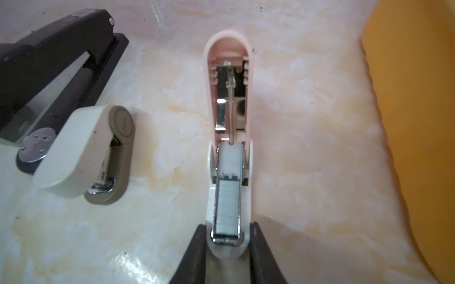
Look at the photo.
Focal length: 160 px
1. In the gripper's frame, what's the up/down move from the current aim to the thin spring rod at (231, 98)? Tell me briefly.
2.7 in up in the tool frame.
2. In the gripper's frame, what's the up/down move from the current aim to the black stapler at (49, 61)? Tell me briefly.
3.3 in up in the tool frame.
3. In the gripper's frame, what's the up/down move from the current aim to the white pusher block at (230, 160)? Tell me briefly.
1.4 in up in the tool frame.
4. In the gripper's frame, what's the up/down move from the current aim to the cream stapler at (81, 152)? Tell me briefly.
1.7 in up in the tool frame.
5. In the gripper's frame, what's the up/down move from the current aim to the metal channel at (216, 204)? Tell me briefly.
0.7 in up in the tool frame.
6. If the gripper were to line up with the black stapler at (49, 61), would it shift left or right? Tell me briefly.
Left, that's it.
